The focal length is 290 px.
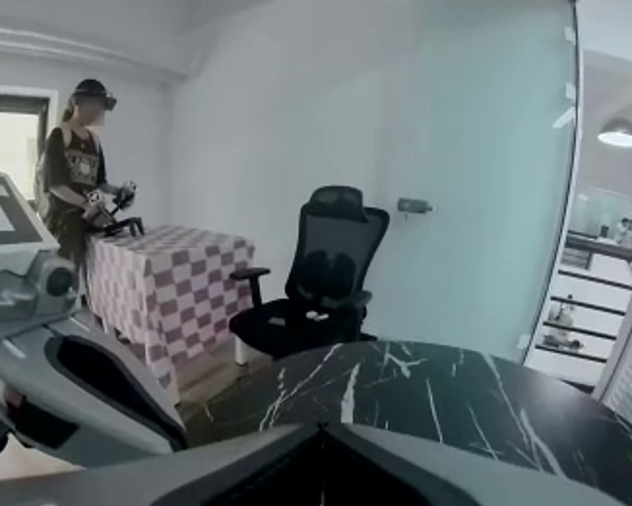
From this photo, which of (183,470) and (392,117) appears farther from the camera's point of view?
(392,117)

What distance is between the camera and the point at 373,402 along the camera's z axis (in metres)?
0.448

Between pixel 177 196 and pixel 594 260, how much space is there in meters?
3.542

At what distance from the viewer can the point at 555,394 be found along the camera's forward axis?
1.429 ft

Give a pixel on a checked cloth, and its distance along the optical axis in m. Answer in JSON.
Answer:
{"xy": [158, 284], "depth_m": 1.156}

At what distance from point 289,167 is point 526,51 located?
1732 millimetres

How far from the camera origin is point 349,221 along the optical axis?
161.6cm

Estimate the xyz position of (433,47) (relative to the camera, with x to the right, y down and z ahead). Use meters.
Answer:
(0.711, -1.291, 1.541)

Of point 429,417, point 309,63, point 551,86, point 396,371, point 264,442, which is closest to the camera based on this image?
point 264,442

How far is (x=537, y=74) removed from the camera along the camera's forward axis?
129.3 centimetres

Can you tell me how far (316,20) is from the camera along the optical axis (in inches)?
73.54

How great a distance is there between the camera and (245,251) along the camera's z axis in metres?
1.610

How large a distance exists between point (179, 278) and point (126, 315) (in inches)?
14.60

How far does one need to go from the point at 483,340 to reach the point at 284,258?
1529 millimetres

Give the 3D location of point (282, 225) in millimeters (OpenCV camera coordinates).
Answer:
(-259, -209, 2210)

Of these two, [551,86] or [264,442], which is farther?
[551,86]

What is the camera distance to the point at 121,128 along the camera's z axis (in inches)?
94.15

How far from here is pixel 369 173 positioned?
185.3 centimetres
